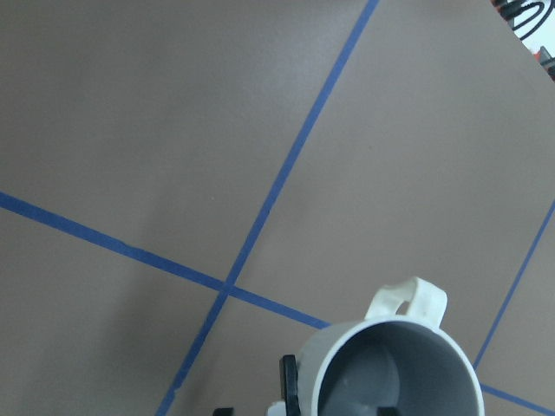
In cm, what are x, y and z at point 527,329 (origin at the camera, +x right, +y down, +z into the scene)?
(36.6, 17.5, 58.9)

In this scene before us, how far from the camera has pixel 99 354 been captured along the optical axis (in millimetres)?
328

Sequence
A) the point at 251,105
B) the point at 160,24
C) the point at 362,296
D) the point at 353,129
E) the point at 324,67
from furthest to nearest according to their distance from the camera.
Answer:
the point at 362,296, the point at 353,129, the point at 324,67, the point at 251,105, the point at 160,24

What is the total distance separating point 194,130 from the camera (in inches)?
12.96

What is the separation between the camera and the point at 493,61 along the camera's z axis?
461 millimetres

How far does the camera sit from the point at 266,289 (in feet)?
1.265

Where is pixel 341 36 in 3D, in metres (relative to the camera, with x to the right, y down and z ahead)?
(0.058, -0.160, 0.371)

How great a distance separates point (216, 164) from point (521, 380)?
1.906 feet

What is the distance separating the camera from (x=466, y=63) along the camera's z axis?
0.443 metres

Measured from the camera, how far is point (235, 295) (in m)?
0.372

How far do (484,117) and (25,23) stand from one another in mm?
458

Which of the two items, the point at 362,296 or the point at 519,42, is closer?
the point at 362,296

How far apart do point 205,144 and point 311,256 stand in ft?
0.499

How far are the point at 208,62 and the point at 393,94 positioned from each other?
0.629 ft

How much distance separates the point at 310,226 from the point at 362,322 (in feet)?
0.667

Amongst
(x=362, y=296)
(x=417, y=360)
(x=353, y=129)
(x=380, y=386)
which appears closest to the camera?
(x=417, y=360)

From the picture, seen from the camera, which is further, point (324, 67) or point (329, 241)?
point (329, 241)

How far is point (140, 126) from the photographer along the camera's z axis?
1.020 feet

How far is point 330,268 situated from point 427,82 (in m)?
0.220

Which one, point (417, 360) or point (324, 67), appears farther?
point (324, 67)

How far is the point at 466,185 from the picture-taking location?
0.478m

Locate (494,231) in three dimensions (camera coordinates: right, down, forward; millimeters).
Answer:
(278, 27, 517)

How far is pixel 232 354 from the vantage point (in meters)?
0.382
